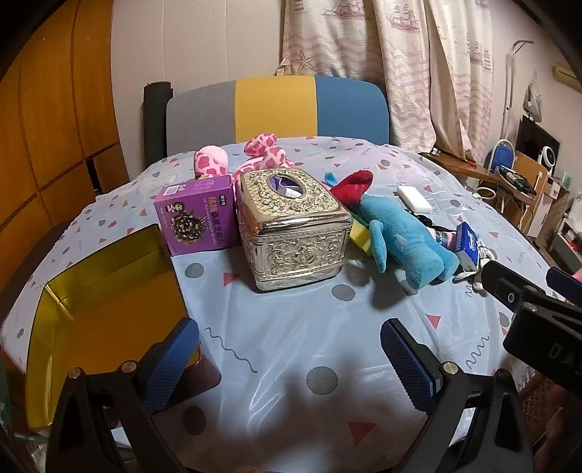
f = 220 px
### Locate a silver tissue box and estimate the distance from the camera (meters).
[291, 226], 0.231 m

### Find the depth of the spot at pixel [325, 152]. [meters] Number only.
0.734

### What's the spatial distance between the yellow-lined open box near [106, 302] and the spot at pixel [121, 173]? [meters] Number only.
1.356

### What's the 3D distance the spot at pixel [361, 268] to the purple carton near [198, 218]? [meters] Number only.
0.251

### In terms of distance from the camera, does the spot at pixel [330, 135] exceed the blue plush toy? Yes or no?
Yes.

